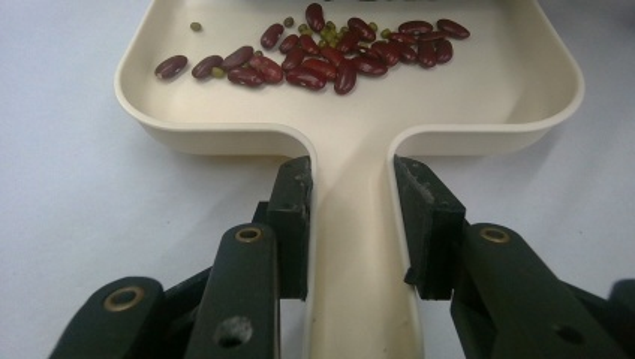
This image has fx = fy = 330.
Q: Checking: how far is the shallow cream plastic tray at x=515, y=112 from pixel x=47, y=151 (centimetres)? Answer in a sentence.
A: Measured point to point, the shallow cream plastic tray at x=515, y=112 and pixel x=47, y=151 are 19.2 cm apart.
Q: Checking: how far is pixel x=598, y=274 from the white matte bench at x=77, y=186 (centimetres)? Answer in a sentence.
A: Measured point to point, pixel x=598, y=274 and the white matte bench at x=77, y=186 are 20.4 cm apart.
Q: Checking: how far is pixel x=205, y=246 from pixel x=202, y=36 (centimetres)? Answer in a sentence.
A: Measured point to point, pixel x=205, y=246 and pixel x=202, y=36 are 9.9 cm apart.
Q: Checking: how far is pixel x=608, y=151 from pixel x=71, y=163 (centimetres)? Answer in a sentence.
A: Measured point to point, pixel x=608, y=151 and pixel x=71, y=163 are 22.9 cm apart.
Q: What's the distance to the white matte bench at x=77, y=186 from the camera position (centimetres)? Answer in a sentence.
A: From the lens, the white matte bench at x=77, y=186 is about 13.2 cm away.
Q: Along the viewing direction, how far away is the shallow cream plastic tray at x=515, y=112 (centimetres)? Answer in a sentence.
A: Measured from the camera, the shallow cream plastic tray at x=515, y=112 is 12.1 cm away.
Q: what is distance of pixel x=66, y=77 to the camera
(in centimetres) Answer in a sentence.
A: From where the picture was taken, pixel x=66, y=77 is about 15.5 cm away.
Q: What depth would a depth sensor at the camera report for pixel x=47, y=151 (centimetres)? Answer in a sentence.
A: Measured from the camera, pixel x=47, y=151 is 13.9 cm away.
